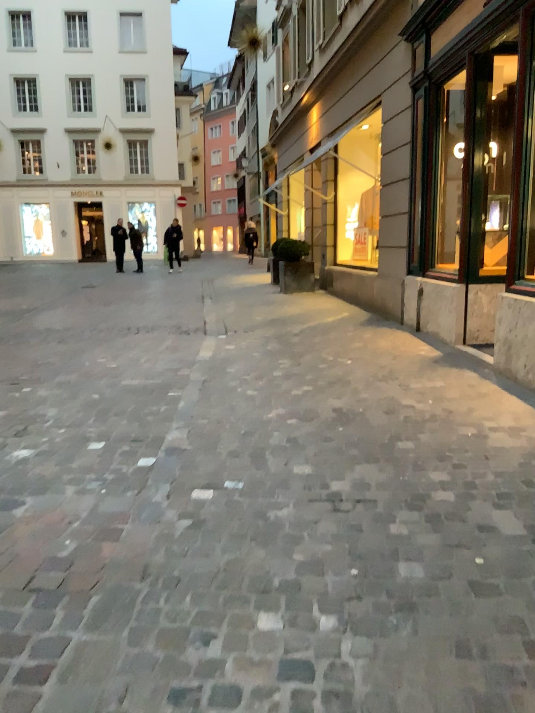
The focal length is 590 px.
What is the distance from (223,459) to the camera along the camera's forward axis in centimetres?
318

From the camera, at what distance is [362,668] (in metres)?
1.67

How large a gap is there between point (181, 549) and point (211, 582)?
26cm

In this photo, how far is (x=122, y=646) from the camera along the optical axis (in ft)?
5.79

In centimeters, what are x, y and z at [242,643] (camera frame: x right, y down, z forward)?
(-7, 88, 177)

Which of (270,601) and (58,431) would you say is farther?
(58,431)

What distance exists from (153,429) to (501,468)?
1992mm

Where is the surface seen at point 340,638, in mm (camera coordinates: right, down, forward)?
(223, 877, 1799)

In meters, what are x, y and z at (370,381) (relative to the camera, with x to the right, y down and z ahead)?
(0.82, 0.26, 4.67)

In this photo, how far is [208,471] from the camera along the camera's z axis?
3.03 metres

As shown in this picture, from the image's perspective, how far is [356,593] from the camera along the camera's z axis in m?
2.02

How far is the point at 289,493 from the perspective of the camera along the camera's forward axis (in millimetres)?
2785

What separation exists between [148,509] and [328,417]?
61.6 inches

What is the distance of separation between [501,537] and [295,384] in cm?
243

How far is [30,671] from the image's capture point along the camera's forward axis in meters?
1.67

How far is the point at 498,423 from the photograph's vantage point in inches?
143

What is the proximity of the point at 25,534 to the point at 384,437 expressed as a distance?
6.56 feet

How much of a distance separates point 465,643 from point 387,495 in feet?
3.23

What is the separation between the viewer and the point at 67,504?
2.68m
